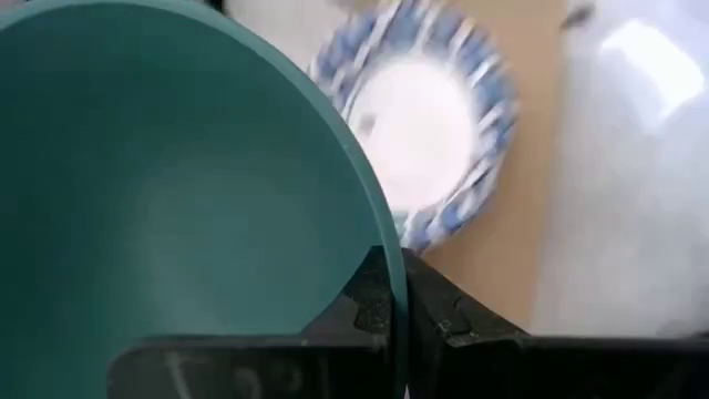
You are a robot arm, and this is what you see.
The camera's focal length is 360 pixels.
[request] Let me check the distance from the green bowl at 167,211 to the patterned bowl at 427,123.
[reply] Roughly 218 millimeters in a straight line.
[request] The green bowl at 167,211 is how far from the camera?
[reply] About 145 millimeters from the camera.
[request] Compare point 307,211 with the patterned bowl at 427,123: which one is closer to the camera?
[reply] It looks like point 307,211 is nearer.
